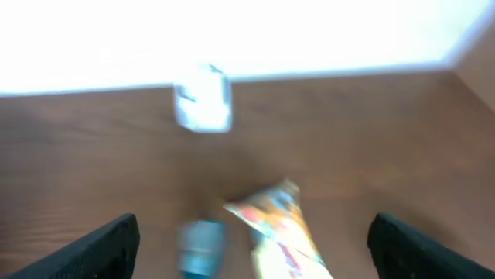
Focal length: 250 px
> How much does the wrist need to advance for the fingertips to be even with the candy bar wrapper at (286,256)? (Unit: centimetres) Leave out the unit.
19.3
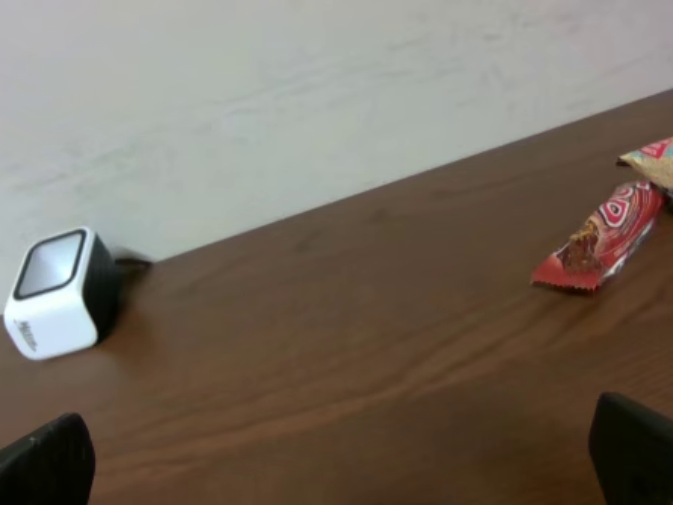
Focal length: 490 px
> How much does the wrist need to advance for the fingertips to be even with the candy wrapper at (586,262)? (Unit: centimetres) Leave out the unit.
24.8
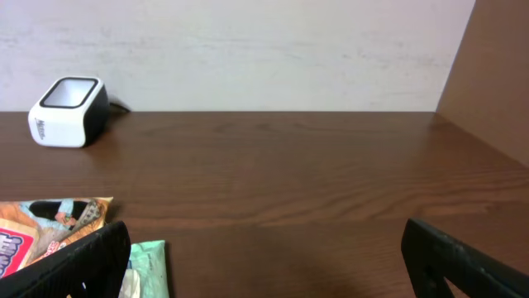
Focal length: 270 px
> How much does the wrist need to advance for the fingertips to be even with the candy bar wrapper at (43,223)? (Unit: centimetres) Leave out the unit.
12.8
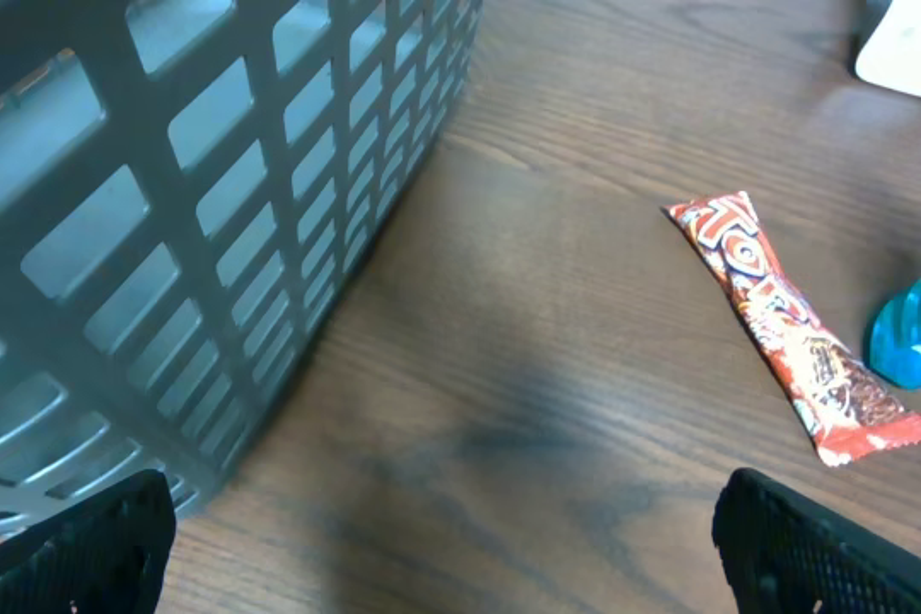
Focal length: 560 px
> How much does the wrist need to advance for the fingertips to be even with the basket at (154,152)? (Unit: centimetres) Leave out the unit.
4.6
